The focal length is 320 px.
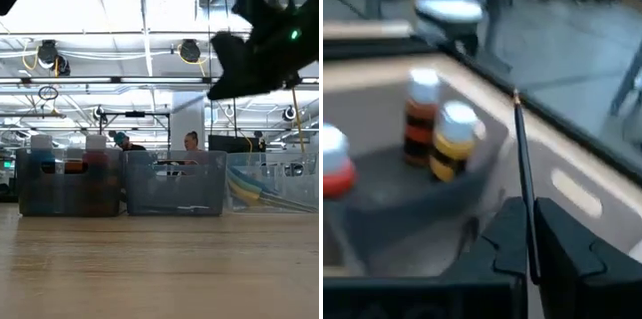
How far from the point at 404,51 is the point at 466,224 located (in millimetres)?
405

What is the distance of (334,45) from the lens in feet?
1.790

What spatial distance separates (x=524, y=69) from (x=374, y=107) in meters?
2.509

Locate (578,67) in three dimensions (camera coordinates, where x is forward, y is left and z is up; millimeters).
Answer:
(3014, -923, 883)

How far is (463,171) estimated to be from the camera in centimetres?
30.9

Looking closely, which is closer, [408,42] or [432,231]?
[432,231]

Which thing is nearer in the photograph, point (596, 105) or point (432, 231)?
point (432, 231)

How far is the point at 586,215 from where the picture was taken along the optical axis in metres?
0.281

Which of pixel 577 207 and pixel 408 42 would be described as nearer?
pixel 577 207

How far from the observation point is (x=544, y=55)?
307.8cm

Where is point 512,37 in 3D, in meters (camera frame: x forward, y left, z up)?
(3.255, -0.314, 1.252)

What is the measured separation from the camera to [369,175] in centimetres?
34.5

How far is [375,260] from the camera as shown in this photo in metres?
0.268

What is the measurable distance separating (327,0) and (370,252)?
2.950m

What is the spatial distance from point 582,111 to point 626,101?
22.85 inches

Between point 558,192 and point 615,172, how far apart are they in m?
0.182

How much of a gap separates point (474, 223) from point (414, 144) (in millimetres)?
105

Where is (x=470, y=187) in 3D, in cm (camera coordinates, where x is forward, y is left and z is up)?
(30.4, 1.1, -2.6)

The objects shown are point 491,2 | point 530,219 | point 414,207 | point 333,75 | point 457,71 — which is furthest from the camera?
point 491,2

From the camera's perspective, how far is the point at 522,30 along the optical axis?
3.436m

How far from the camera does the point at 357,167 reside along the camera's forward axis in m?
0.353

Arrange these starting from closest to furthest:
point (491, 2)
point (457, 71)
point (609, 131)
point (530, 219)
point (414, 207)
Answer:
point (530, 219)
point (414, 207)
point (457, 71)
point (609, 131)
point (491, 2)

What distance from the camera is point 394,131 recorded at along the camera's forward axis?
0.381m
